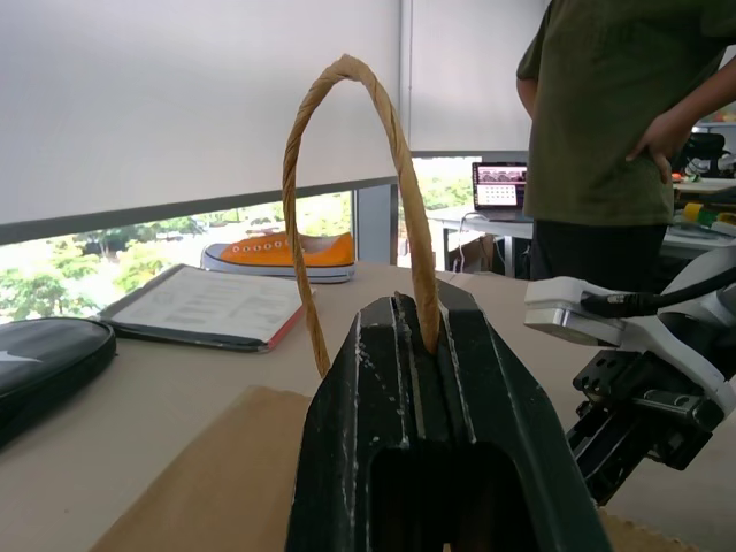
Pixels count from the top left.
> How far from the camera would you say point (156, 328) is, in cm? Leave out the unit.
53.4
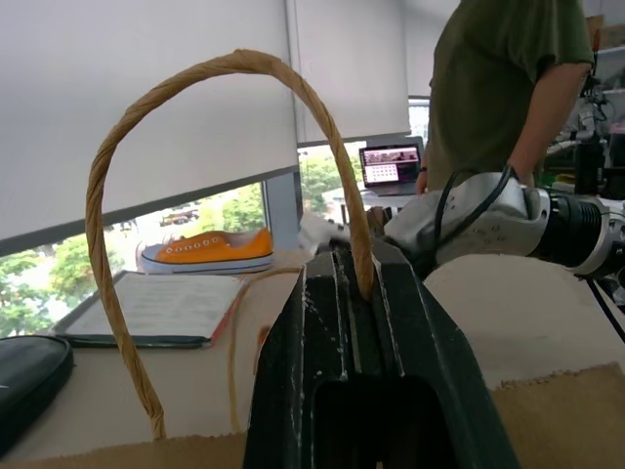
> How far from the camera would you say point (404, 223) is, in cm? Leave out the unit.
32.4
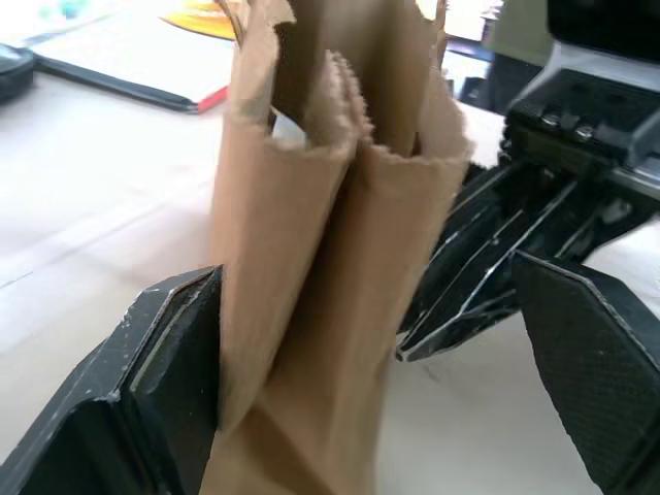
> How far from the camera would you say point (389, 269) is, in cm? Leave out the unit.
6.0
